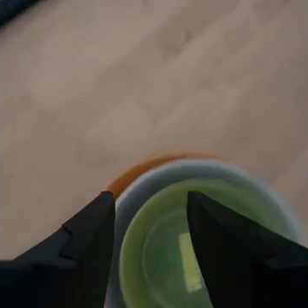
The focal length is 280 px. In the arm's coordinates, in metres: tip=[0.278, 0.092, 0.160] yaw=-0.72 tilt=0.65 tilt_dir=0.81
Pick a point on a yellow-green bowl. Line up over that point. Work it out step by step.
Yellow-green bowl: at (165, 248)
Where the gripper would land: (138, 223)
Gap right in the image ≈ 0.023 m
Gap up in the image ≈ -0.019 m
Image right, in the arm's axes = (cos(yaw), sin(yaw)) = (cos(-0.72), sin(-0.72)) = (0.752, -0.659)
Image up, in the arm's axes = (-sin(yaw), cos(yaw)) = (0.659, 0.752)
Move = gap right · image right + gap up · image up = 0.023 · (0.752, -0.659) + (-0.019) · (0.659, 0.752) = (0.005, -0.029) m
New position = tip + move = (0.278, 0.092) + (0.005, -0.029) = (0.283, 0.063) m
Distance to move = √(0.005² + (-0.029)²) = 0.029 m
Lined up before moving (within 0.02 m)? 0.029 ≥ 0.02, so no
